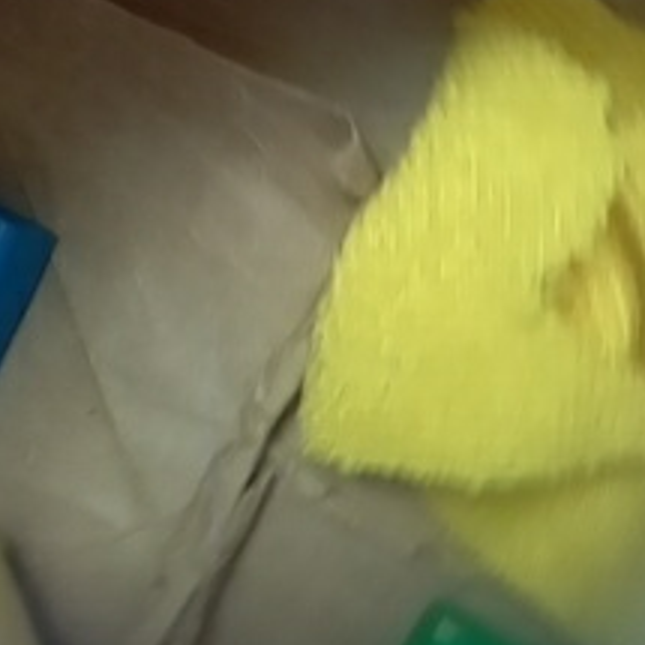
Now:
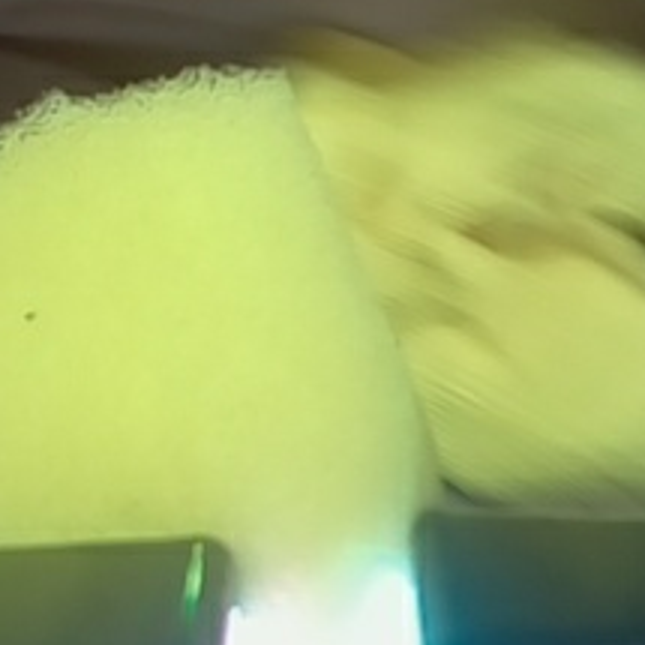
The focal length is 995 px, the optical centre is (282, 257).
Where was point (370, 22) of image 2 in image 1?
out of view
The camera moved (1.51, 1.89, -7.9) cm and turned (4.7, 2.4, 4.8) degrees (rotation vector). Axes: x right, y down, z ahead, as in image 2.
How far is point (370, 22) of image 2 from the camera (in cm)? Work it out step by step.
In image 1: out of view, so can't triangulate
Depth: about 21.6 cm
